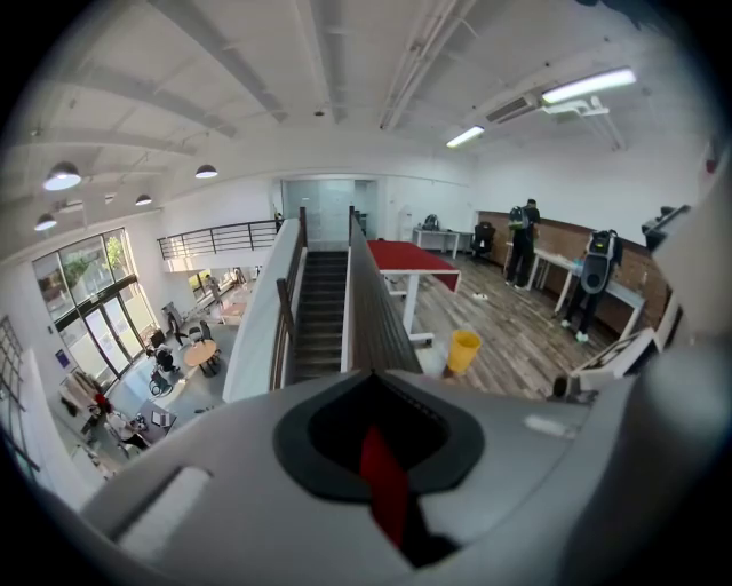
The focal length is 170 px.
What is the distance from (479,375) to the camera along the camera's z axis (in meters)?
1.00

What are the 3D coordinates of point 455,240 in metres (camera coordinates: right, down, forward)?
(2.195, -1.174, 3.895)

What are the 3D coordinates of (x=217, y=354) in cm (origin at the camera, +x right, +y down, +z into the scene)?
(-387.1, 171.6, 349.0)

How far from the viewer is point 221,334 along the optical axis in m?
4.26

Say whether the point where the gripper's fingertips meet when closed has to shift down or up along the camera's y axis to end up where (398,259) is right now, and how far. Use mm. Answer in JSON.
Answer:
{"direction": "up", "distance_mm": 263}

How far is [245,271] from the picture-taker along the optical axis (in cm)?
685.3

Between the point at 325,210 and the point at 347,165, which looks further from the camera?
the point at 325,210

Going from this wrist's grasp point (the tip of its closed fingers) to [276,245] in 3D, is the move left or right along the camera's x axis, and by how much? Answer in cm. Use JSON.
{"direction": "left", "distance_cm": 150.6}

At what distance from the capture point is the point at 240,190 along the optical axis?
11.161 feet

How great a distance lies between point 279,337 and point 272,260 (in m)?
1.23

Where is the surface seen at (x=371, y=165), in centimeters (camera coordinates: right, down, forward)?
(10.5, -298.9, 365.7)

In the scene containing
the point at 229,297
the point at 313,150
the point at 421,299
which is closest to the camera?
the point at 421,299

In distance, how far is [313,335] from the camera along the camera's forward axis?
3.09 metres

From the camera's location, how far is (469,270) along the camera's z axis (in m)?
3.12

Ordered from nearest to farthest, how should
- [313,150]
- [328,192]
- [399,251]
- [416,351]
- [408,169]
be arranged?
[416,351]
[399,251]
[313,150]
[408,169]
[328,192]

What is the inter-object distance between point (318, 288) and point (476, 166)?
5.27 meters

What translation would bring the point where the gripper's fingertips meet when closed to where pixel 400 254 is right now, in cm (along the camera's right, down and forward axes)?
(26.4, -32.3, 123.4)

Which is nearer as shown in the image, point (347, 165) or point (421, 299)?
point (421, 299)

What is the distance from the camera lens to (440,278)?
107.3 cm

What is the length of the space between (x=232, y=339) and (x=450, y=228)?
6.96 metres

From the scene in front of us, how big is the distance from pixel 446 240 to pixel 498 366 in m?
3.99

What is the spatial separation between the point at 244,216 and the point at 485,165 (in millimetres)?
6305

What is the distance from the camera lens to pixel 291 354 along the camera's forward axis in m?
2.71

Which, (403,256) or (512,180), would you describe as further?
(512,180)

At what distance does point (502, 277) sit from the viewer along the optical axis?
9.230 ft

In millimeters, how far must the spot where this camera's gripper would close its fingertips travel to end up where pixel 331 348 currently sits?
3127

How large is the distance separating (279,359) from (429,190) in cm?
497.1
